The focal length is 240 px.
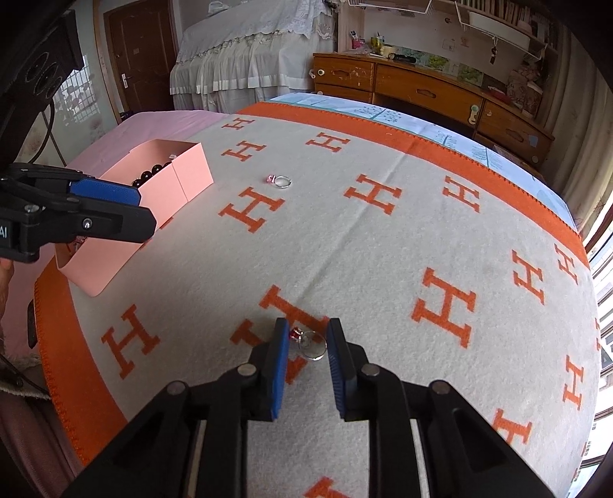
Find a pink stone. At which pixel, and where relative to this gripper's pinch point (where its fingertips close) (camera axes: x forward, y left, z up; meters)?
[311, 343], offset (-0.003, -0.001, -0.008)

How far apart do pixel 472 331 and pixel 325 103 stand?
450 mm

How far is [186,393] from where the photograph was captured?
61mm

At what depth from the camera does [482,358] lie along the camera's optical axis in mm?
111

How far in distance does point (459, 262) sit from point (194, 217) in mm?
227

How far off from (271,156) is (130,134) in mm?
1192

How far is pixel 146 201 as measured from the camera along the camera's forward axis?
16.4cm

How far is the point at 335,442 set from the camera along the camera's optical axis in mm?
93

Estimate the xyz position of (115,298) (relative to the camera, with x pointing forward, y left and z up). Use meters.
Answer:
(0.145, 0.160, -0.029)

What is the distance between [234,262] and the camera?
0.530 feet

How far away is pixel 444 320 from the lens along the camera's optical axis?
129 millimetres

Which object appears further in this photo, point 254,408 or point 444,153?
point 444,153

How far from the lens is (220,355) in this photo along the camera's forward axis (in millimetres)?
123

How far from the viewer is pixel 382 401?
0.199ft

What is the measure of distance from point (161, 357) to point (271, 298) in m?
0.08

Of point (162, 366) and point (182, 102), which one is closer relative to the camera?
point (162, 366)

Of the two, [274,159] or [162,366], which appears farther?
[274,159]

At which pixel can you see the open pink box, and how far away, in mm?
[179, 172], 181 mm

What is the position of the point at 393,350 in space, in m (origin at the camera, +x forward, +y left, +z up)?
(0.122, -0.049, -0.049)
